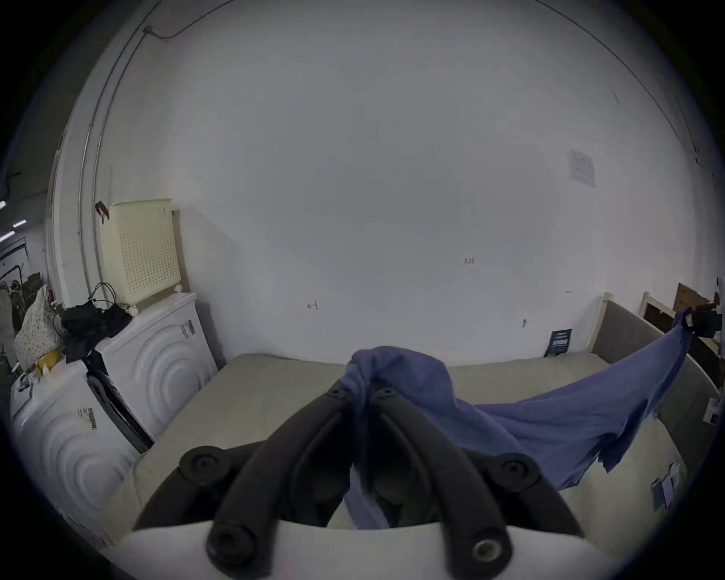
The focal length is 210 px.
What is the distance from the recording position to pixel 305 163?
0.714 m

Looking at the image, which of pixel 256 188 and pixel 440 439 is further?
pixel 256 188

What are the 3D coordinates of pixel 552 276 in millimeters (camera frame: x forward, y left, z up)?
(723, -860, 65)

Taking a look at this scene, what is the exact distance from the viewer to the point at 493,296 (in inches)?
31.07

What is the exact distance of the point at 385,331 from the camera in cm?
88.8

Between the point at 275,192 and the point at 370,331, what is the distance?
69.9cm

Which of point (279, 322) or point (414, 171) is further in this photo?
point (279, 322)

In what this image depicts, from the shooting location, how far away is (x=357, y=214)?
0.758 metres

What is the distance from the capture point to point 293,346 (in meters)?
0.972

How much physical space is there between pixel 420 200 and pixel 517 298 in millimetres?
590

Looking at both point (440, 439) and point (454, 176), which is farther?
point (454, 176)

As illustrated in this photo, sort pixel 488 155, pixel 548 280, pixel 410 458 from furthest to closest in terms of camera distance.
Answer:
pixel 548 280
pixel 488 155
pixel 410 458

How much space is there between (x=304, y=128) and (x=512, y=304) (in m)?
1.131

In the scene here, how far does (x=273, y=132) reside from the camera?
0.677 m

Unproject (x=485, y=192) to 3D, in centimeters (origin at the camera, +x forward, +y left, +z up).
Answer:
(67.2, -46.6, 37.3)

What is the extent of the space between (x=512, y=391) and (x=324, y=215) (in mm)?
1008

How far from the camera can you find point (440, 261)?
0.775 m

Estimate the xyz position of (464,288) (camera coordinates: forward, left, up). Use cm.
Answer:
(79.3, -40.5, 1.1)

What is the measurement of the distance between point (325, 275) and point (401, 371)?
752 mm

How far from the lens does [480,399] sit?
645 mm

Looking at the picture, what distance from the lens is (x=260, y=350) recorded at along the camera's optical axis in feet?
3.315

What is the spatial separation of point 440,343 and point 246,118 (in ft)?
4.380

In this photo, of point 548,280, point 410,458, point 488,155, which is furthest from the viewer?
point 548,280
